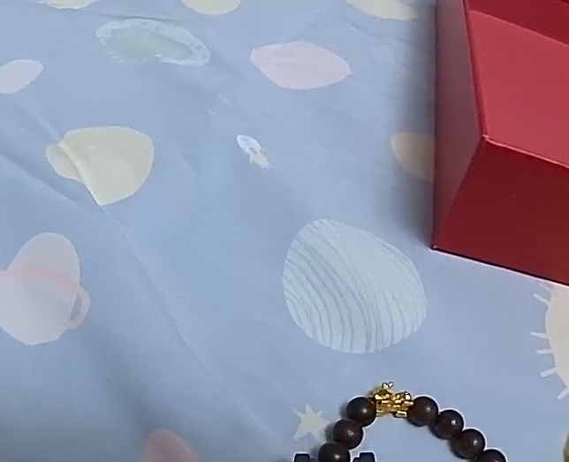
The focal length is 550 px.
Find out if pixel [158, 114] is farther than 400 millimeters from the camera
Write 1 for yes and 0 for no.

0

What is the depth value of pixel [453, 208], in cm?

16.5 centimeters

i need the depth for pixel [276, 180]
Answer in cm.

19.4 centimeters

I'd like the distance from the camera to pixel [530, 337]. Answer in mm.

160 millimeters

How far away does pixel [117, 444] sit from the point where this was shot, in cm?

12.3 centimeters

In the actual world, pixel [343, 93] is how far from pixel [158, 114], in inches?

3.2 inches

